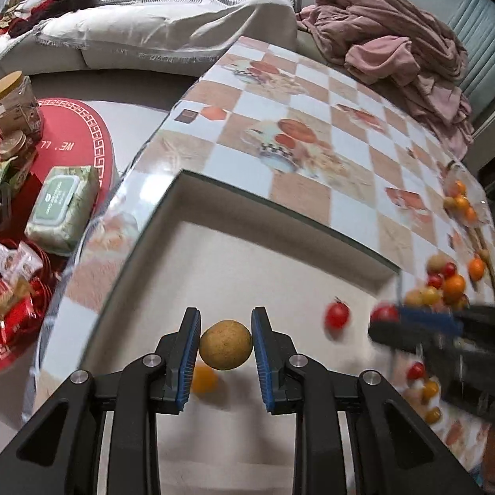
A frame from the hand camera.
Prompt: Is the brown round fruit at (225, 348) more than 6 cm in width?
A: Yes
B: No
Response: B

